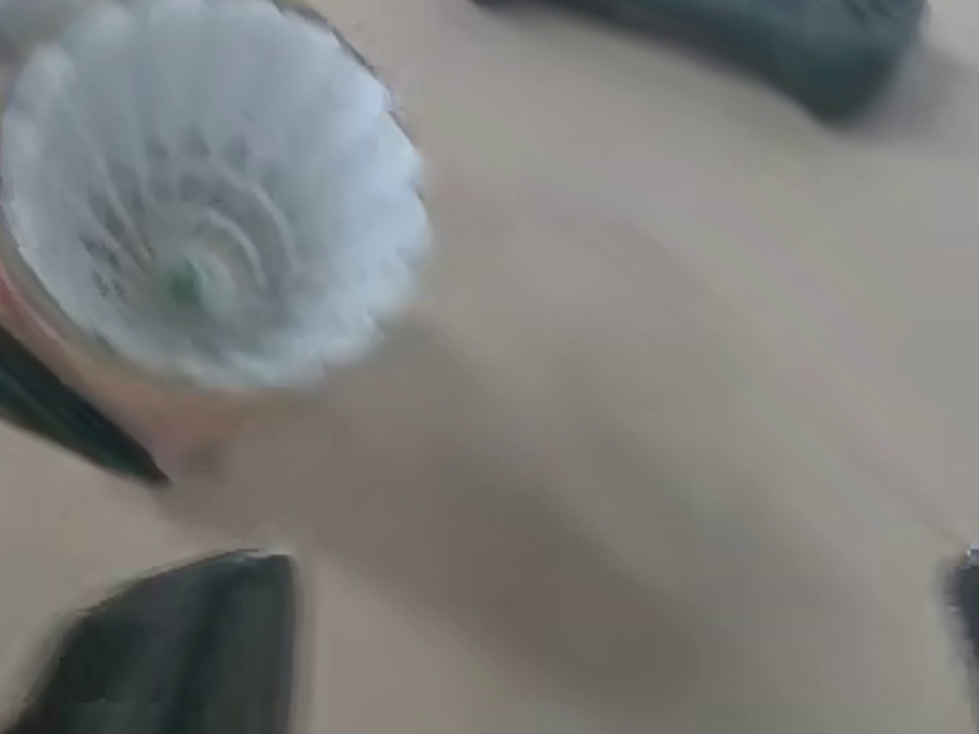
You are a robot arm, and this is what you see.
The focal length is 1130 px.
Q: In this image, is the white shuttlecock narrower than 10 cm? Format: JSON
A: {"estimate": true}
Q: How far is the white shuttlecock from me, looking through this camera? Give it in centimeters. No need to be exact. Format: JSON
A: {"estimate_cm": 20}
